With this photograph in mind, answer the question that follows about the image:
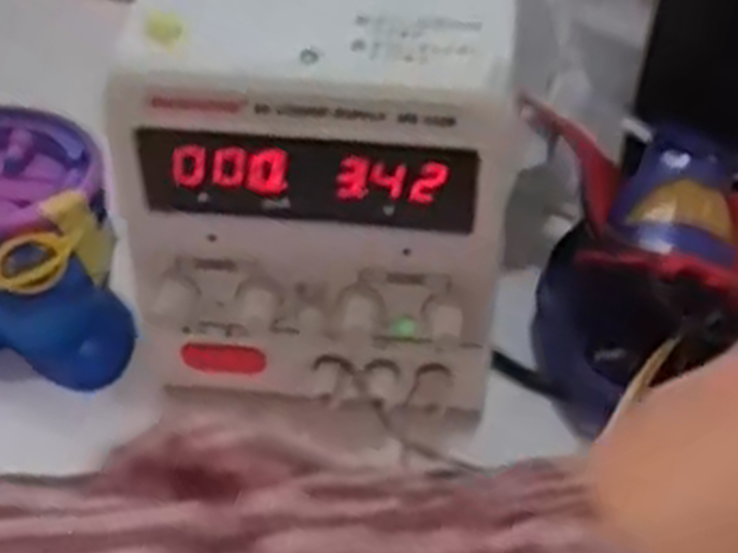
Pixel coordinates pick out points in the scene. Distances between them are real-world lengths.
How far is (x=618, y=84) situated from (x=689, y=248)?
0.353ft

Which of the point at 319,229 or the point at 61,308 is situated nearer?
the point at 319,229

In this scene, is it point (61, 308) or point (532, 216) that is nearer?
point (61, 308)

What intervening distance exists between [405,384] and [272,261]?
7.2 cm

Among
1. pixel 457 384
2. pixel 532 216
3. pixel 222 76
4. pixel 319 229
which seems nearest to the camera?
pixel 222 76

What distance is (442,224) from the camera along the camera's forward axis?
42.5cm

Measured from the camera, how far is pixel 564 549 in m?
0.278

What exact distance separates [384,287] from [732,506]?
18.4 centimetres

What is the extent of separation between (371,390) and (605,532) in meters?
0.198

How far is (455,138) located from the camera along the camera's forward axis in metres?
0.399

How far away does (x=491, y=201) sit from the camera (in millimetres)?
418

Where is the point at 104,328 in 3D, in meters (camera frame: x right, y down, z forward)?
(-0.103, 0.020, 0.504)

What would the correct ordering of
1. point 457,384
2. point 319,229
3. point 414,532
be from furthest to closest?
1. point 457,384
2. point 319,229
3. point 414,532

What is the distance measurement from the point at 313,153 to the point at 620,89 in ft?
0.647

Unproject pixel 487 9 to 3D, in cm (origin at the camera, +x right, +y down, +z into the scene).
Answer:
(3.9, -8.7, 42.4)

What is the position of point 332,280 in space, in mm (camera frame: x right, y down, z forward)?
(-13, 1, 447)

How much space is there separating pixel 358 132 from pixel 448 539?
0.166 metres

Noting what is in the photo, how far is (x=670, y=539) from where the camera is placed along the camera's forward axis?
278 millimetres

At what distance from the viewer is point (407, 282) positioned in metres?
0.446

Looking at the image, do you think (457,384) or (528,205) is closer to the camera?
(457,384)

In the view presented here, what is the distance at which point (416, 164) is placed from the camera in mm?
409

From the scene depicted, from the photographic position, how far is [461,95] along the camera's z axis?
1.294ft

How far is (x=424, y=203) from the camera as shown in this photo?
420 millimetres
